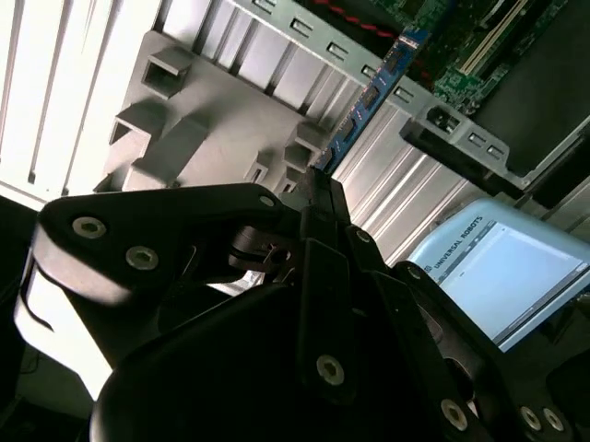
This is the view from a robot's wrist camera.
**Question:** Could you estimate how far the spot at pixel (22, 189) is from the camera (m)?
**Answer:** approx. 0.445 metres

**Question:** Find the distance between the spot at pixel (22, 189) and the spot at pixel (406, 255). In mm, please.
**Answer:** approx. 488 millimetres

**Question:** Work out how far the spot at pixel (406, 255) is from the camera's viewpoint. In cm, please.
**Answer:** approx. 47.5 centimetres

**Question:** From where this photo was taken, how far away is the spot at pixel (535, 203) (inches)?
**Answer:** approx. 16.9 inches

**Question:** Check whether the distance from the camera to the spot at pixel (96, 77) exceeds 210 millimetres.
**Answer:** yes

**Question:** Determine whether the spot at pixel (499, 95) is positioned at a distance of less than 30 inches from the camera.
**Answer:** yes

